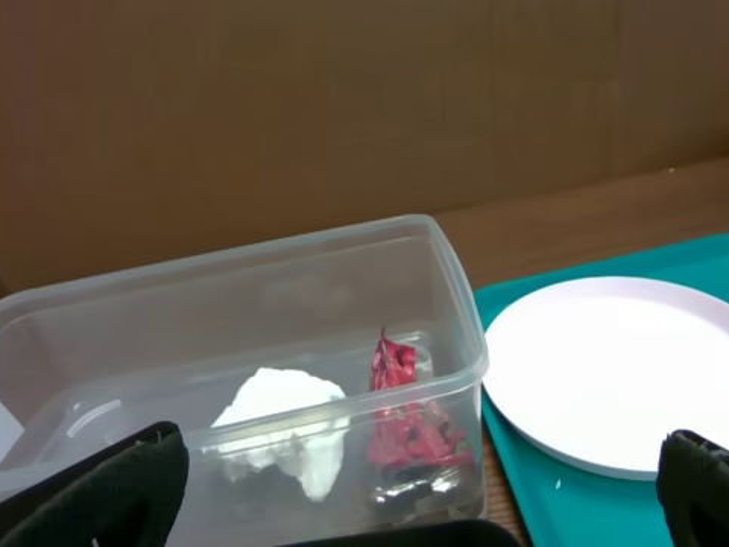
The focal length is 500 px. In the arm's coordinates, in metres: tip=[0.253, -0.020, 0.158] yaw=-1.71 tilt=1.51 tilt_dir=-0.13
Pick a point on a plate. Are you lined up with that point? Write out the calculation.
Plate: at (637, 373)
Going straight down, the gripper lands: below the picture
Offset right in the picture ≈ 0.120 m
Offset up in the picture ≈ 0.186 m
Picture right, in the arm's axes = (cos(yaw), sin(yaw)) = (cos(-1.71), sin(-1.71)) = (-0.139, -0.990)
Picture up, in the arm's axes = (-sin(yaw), cos(yaw)) = (0.990, -0.139)
Move = offset right × picture right + offset up × picture up = 0.120 × (-0.139, -0.990) + 0.186 × (0.990, -0.139) = (0.167, -0.145) m
New position = tip + move = (0.253, -0.020) + (0.167, -0.145) = (0.420, -0.165) m
Length of the move = √(0.167² + (-0.145)²) = 0.221 m
Lined up (within 0.02 m)? 0.221 ≥ 0.02, so no
